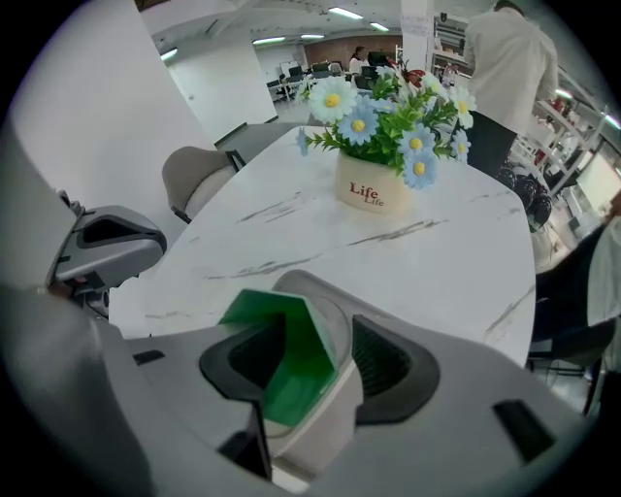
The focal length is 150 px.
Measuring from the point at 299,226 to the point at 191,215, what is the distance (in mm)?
962

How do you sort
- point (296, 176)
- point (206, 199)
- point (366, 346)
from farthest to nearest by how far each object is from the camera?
point (206, 199), point (296, 176), point (366, 346)

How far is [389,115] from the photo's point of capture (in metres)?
0.09

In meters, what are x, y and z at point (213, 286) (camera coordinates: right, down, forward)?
(-0.163, 0.073, 0.205)

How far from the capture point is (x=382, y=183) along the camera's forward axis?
164 mm

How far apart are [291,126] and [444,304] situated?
3118mm

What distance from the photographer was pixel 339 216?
0.731 feet

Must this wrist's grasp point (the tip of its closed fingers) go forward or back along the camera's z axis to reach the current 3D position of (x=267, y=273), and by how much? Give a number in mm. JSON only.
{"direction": "forward", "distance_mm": 94}

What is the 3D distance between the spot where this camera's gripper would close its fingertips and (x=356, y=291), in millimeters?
84

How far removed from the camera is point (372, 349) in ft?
0.24

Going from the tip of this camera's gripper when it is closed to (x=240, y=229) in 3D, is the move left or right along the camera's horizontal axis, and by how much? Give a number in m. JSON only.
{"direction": "left", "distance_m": 0.129}

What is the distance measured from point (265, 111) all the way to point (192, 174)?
344.4cm

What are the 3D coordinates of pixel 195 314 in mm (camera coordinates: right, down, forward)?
(-196, 121, 187)

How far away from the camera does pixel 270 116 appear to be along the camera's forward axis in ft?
9.71

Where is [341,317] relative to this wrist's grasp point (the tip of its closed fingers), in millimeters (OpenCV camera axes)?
(36, 28, 37)

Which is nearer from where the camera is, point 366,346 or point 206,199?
point 366,346

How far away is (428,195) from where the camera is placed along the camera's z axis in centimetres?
21.0

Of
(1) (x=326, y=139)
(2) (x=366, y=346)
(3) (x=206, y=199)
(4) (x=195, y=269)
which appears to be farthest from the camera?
(3) (x=206, y=199)

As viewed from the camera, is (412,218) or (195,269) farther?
(195,269)

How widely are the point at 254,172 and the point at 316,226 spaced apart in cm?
24.4

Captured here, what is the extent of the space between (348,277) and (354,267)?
0.01m

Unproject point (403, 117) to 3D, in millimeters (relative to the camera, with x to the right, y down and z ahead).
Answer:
(72, -101, 86)

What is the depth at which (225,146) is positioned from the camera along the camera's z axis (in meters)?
2.40

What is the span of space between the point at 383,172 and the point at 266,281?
20.6 cm

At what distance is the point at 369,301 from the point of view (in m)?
0.16

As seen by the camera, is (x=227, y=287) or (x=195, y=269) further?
(x=195, y=269)

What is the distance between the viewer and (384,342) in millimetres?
65
